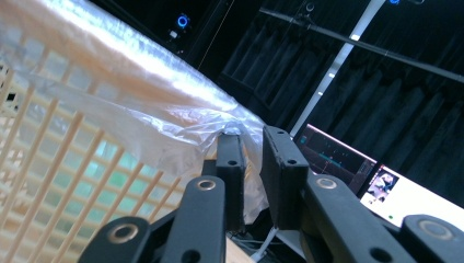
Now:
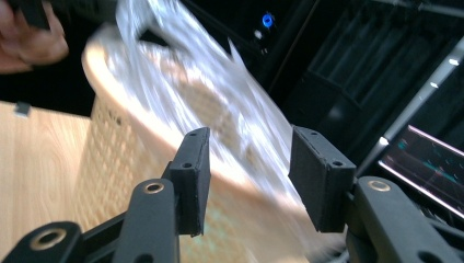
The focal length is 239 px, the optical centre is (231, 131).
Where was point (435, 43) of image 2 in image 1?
[320, 57]
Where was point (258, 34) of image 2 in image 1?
[174, 34]
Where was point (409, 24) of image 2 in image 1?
[302, 40]
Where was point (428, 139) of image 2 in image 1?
[321, 135]
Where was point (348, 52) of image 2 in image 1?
[257, 60]
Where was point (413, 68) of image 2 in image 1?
[307, 76]
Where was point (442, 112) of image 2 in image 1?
[329, 112]
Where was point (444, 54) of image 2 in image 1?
[327, 66]
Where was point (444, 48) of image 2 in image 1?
[327, 62]
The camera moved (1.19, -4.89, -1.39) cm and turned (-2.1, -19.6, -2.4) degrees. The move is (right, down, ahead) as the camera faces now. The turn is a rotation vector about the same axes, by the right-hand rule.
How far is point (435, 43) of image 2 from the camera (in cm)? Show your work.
Match in image 1: (320, 57)
Lens distortion: small
Corrected for the turn = (320, 57) rotated by (2.1, 19.6, 2.4) degrees = (438, 36)
Shift in y = 36 − 43 = -7 px, too small to triangulate
Depth by eye ≈ 184.4 cm
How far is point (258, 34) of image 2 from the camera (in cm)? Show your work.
Match in image 1: (174, 34)
Lens distortion: small
Corrected for the turn = (174, 34) rotated by (2.1, 19.6, 2.4) degrees = (261, 25)
Shift in y = 25 − 34 = -9 px, too small to triangulate
Depth by eye ≈ 151.3 cm
